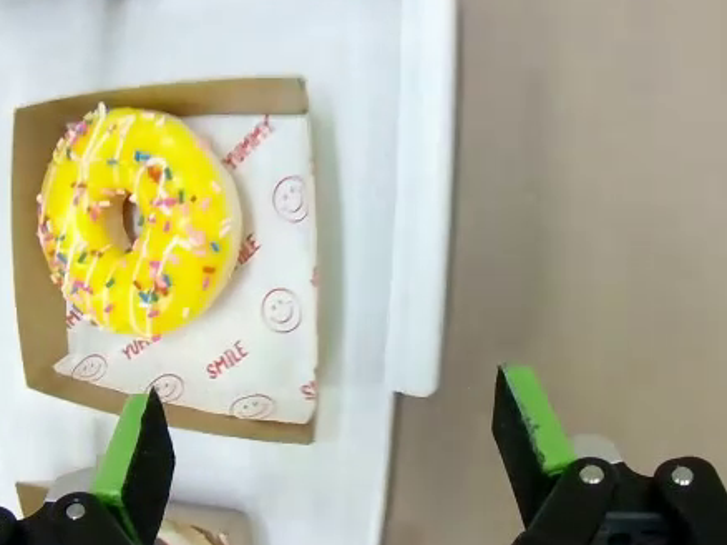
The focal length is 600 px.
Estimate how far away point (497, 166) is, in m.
0.211
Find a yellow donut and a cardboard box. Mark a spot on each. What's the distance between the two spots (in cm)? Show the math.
Yellow donut: at (140, 288), depth ≈ 21.9 cm
Cardboard box: at (40, 125), depth ≈ 24.9 cm
Difference across the image ≈ 8.8 cm
Depth difference = 24.9 − 21.9 = 3.0 cm
Total distance = √(difference across the image² + depth difference²) = √(8.8² + 3.0²) = 9.3 cm
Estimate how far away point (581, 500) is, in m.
0.083
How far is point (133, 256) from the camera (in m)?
0.223
